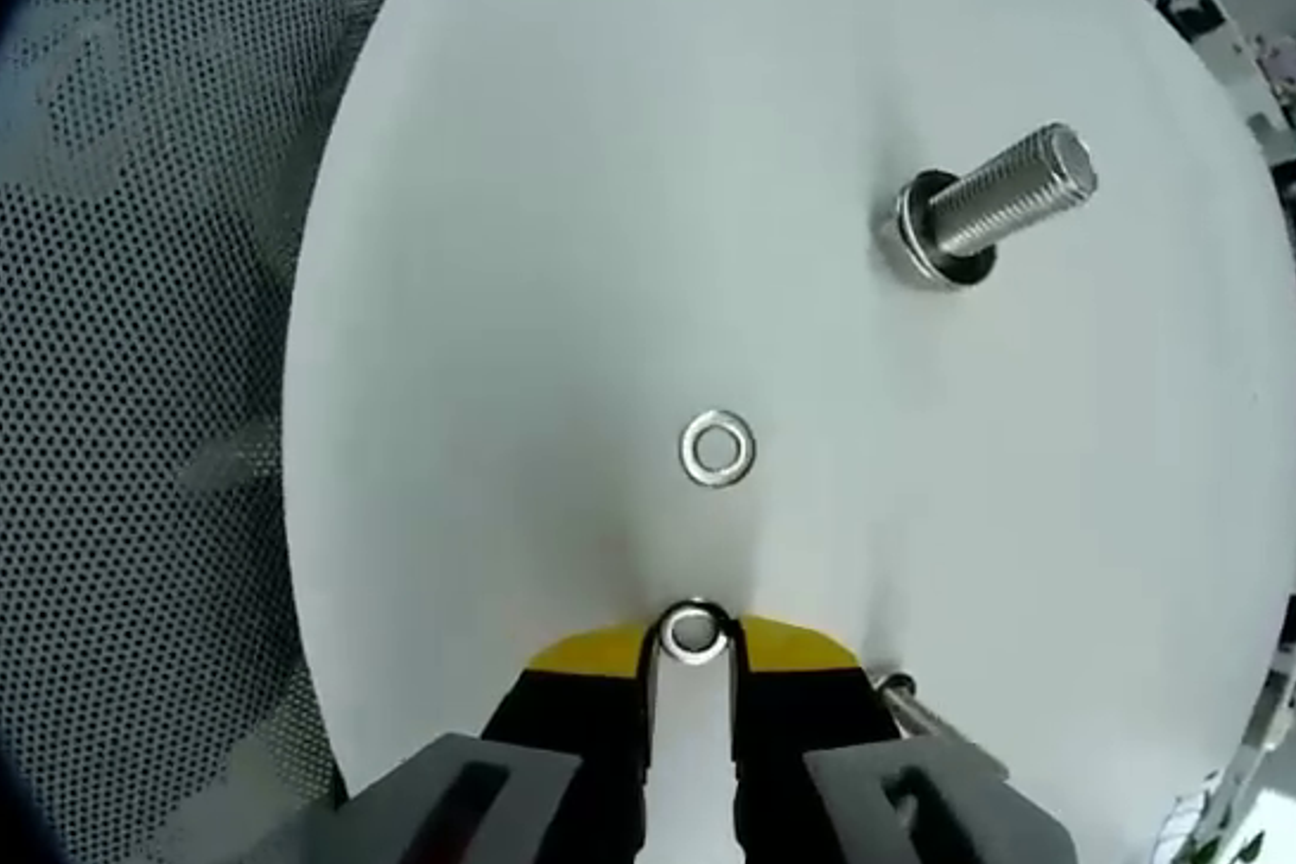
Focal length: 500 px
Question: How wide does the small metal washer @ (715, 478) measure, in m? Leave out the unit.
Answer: 0.019

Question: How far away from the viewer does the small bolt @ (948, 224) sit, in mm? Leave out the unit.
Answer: 115

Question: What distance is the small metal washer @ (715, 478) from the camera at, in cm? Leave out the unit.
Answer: 12.6

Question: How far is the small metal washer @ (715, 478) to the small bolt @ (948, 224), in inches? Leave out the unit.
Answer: 3.7

